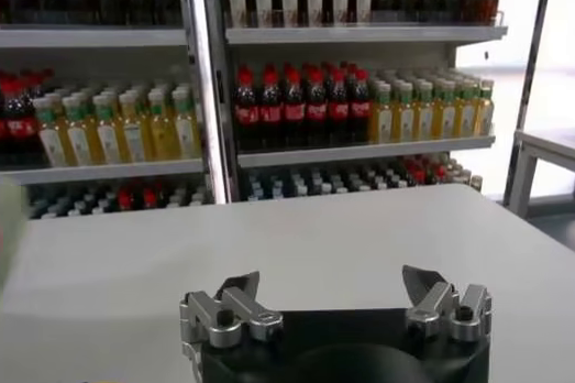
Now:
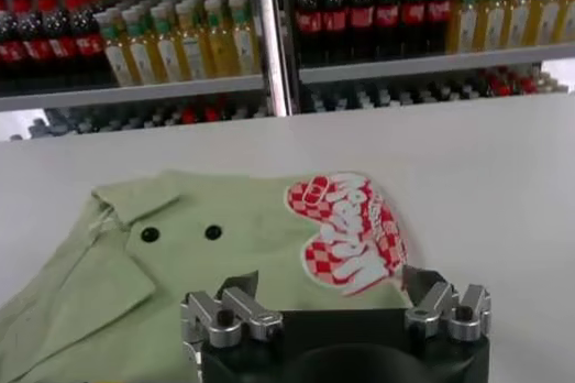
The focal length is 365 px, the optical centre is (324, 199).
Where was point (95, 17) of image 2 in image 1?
[32, 101]
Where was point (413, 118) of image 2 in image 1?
[340, 205]
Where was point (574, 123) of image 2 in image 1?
[467, 209]
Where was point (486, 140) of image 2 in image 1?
[399, 224]
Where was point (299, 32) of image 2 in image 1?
[238, 122]
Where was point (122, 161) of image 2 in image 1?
[59, 249]
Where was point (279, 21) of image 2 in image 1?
[220, 111]
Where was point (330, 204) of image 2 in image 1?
hidden
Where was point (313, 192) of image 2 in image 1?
hidden
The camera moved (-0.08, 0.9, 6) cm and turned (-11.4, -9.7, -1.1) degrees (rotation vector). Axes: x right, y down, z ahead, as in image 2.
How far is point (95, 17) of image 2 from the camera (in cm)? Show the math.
Match in image 1: (32, 101)
Lens distortion: small
Without the rotation = (32, 101) rotated by (11.4, 9.7, 1.1) degrees = (108, 29)
Shift in x = 108 - 95 = 13 px
Pixels from centre = 108 - 324 = -216 px
Depth = (focal length * move right - pixels from centre * move ahead) / shift = (365 * (-0.08) - (-216) * 6) / 13 = (-29.2 - (-1296)) / 13 = 1266.8 / 13 = 97.4 cm
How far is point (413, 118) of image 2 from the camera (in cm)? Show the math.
Match in image 1: (340, 205)
Lens distortion: small
Without the rotation = (340, 205) rotated by (11.4, 9.7, 1.1) degrees = (405, 132)
Shift in y = 132 - 118 = 14 px
Pixels from centre = 132 - 199 = -67 px
Depth = (focal length * move down - pixels from centre * move ahead) / shift = (365 * 0.9 - (-67) * 6) / 14 = (328.5 - (-402)) / 14 = 730.5 / 14 = 52.2 cm
